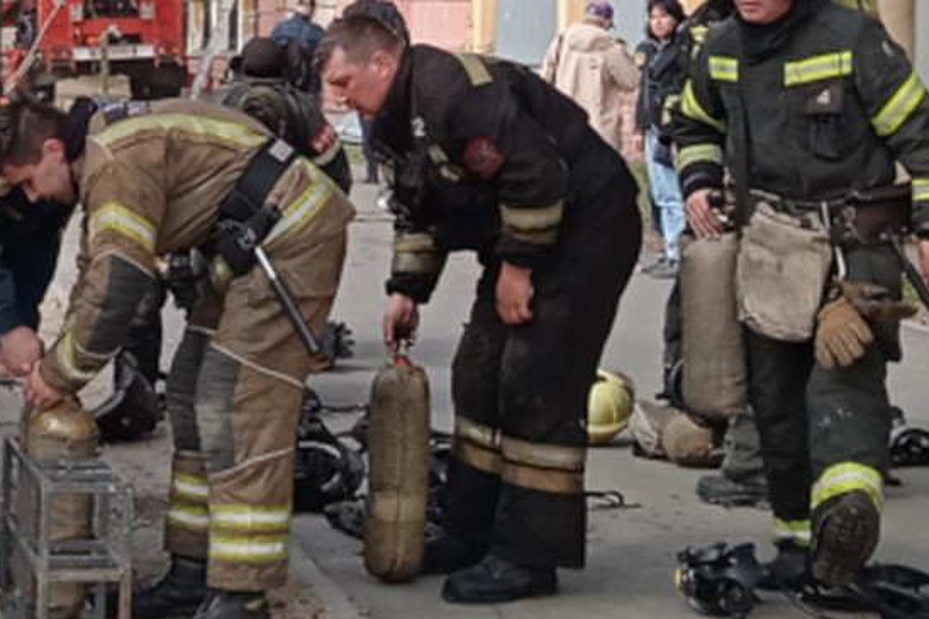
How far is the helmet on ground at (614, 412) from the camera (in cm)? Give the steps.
Endpoints: (614, 372), (604, 446)
Actual size: about 26.7 cm
Apparent size = sqrt((614 - 604)^2 + (446 - 372)^2) = 75 px
Focal length: about 2310 px
Depth = focal length * actual size / apparent size = 2310 * 26.7 / 75 = 822.4 cm
